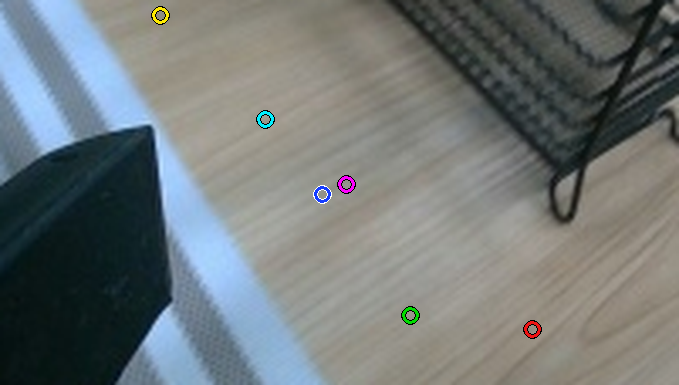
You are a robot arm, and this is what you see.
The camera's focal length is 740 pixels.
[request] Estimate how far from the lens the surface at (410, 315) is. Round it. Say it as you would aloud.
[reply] Twenty-three centimetres.
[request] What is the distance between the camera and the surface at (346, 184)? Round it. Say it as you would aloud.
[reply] Twenty-six centimetres.
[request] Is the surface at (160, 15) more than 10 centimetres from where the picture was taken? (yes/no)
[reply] Yes.
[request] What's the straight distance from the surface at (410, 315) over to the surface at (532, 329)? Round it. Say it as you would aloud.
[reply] Four centimetres.
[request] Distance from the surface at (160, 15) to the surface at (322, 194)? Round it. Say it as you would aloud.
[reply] Ten centimetres.
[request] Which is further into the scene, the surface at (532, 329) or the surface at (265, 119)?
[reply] The surface at (265, 119).
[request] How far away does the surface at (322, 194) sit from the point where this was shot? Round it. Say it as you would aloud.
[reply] Twenty-five centimetres.
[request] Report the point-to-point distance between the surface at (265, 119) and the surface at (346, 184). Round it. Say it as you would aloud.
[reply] Four centimetres.
